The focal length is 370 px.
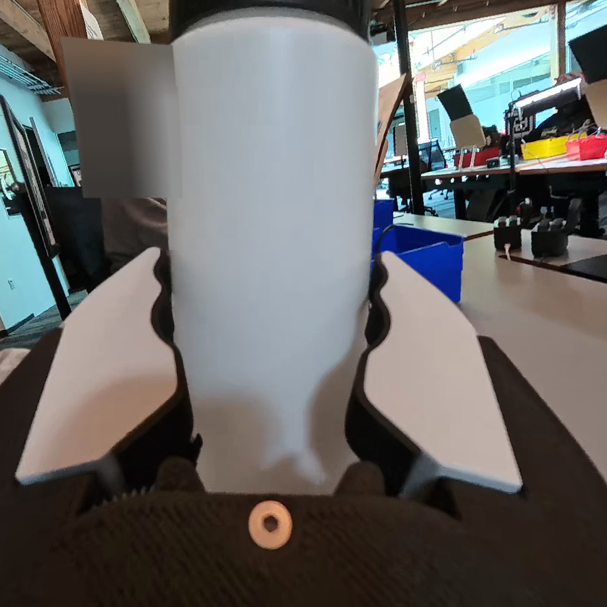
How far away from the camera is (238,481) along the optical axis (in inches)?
5.06

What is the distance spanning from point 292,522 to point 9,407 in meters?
0.057

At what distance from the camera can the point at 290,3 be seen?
0.085 m

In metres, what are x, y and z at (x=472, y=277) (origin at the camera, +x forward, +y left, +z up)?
(0.688, -0.298, 0.052)

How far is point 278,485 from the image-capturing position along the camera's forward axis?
0.422ft

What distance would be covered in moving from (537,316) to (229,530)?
55.2 centimetres

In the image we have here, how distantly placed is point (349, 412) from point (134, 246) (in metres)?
1.048

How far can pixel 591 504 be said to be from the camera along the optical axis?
0.214 ft

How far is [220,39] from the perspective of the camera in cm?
8.3

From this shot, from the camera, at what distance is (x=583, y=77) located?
1866 mm

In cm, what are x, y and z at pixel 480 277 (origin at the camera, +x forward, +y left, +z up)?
(68.1, -30.9, 5.2)

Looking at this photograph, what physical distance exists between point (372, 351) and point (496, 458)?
0.030 metres

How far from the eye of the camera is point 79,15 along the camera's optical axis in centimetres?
147.5

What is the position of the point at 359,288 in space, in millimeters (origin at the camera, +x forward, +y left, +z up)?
(121, -17, 6)

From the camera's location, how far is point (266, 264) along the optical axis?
0.335 ft

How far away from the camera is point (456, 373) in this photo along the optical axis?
8.5 cm
